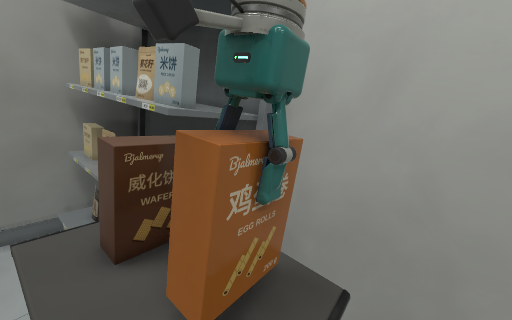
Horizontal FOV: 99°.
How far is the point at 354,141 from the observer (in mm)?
712

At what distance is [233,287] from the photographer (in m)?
0.219

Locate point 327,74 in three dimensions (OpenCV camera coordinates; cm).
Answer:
(24.1, -28.8, 74.2)

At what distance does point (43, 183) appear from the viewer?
120.5 cm

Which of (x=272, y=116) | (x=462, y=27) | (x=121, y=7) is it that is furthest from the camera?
(x=121, y=7)

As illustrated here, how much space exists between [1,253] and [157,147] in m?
1.458

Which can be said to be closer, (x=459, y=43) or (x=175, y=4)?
(x=175, y=4)

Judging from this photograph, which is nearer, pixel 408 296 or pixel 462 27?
pixel 462 27

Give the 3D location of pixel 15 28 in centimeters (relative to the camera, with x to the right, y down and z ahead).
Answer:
(-107.5, -58.8, 98.6)

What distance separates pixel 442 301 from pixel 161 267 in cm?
76.0

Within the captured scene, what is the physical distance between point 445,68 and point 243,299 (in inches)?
27.70

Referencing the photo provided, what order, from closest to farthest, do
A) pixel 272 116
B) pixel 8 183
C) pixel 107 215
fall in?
1. pixel 272 116
2. pixel 107 215
3. pixel 8 183

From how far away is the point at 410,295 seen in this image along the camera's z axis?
2.170 feet

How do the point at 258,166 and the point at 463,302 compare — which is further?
the point at 463,302

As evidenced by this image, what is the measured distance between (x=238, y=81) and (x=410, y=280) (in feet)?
2.601

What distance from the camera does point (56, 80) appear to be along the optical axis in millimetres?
1135

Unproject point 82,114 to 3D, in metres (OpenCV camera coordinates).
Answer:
(-0.989, -0.259, 1.257)

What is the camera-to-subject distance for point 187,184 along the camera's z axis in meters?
0.180

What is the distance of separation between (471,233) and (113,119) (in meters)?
1.721

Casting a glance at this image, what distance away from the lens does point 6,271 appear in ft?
3.298

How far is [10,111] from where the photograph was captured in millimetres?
1041

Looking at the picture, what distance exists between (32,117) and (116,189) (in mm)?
1275

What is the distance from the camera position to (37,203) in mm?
1208
